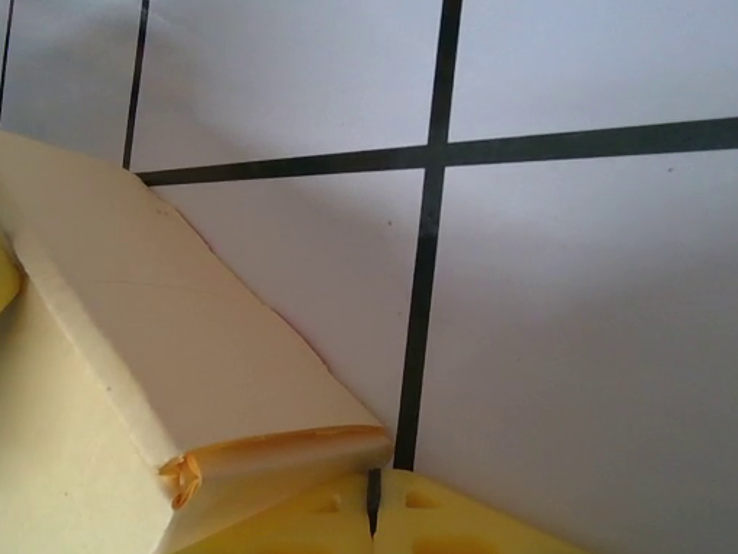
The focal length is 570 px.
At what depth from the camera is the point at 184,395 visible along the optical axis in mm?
79

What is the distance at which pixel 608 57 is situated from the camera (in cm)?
8.1

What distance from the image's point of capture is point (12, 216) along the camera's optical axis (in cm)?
9.9

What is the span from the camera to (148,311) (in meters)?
0.094

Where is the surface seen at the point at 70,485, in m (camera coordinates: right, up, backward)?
(-0.045, -0.031, -0.084)

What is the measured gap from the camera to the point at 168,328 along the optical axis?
3.61 inches

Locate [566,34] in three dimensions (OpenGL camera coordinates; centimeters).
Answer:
(2.9, 3.6, -8.5)

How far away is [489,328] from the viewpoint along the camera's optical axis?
8.8 centimetres

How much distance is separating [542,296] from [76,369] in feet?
0.227

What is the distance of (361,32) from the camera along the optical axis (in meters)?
0.110

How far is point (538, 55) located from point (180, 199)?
3.57 inches

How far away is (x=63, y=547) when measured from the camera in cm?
8.5

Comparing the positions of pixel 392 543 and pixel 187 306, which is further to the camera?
pixel 187 306

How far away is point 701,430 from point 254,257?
0.087 meters

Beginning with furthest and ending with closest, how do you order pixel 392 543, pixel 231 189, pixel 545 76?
pixel 231 189 > pixel 545 76 > pixel 392 543

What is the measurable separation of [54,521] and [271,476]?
3.8cm

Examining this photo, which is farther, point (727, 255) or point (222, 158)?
point (222, 158)

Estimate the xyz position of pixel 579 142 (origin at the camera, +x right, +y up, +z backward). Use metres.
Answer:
(0.030, 0.019, -0.083)

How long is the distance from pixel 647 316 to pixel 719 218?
15mm

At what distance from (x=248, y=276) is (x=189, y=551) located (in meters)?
0.066

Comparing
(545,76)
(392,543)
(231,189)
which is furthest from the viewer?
(231,189)

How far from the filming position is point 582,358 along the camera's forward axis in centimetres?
7.9
